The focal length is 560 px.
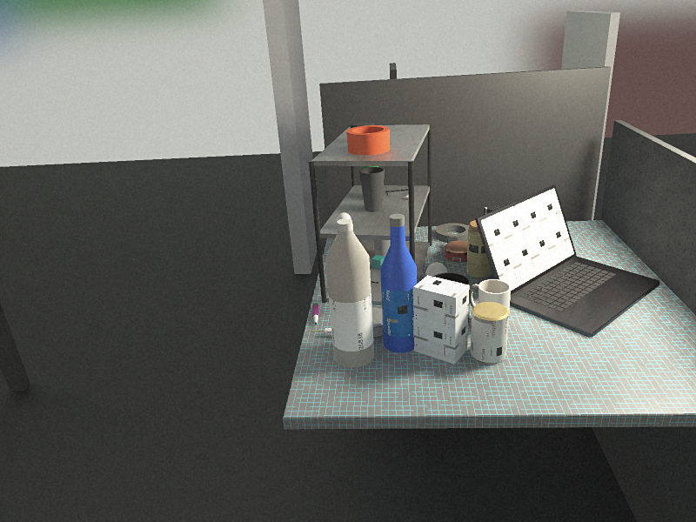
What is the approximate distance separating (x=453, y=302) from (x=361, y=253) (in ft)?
0.68

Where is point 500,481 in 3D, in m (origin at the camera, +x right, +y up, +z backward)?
(0.490, -0.708, -1.782)

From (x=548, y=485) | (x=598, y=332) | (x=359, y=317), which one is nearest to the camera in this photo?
(x=359, y=317)

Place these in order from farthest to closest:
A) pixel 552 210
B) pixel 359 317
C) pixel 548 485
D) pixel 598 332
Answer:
1. pixel 548 485
2. pixel 552 210
3. pixel 598 332
4. pixel 359 317

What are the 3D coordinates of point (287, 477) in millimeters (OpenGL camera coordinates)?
(-202, -722, -1855)

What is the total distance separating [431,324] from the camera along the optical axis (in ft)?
3.77

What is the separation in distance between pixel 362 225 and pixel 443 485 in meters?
0.94

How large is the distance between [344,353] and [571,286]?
2.063 ft

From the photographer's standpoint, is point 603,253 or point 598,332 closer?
point 598,332

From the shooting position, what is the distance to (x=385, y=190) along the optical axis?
1621 millimetres

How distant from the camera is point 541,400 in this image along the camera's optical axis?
3.395 ft

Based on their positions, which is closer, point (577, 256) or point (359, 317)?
point (359, 317)

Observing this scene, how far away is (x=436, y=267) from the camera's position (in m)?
1.45

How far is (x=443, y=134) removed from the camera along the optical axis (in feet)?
6.14

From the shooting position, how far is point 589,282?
1410mm

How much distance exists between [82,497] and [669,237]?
192.6cm

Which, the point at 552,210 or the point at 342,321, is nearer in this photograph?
the point at 342,321

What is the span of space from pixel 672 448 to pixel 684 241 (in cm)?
52.5

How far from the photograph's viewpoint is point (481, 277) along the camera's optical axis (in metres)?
1.49

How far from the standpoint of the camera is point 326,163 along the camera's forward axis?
1271 millimetres

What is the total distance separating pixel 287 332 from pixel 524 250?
1504mm

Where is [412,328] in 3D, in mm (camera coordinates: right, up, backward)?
(139, -144, -1188)

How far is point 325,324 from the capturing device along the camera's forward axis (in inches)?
52.46
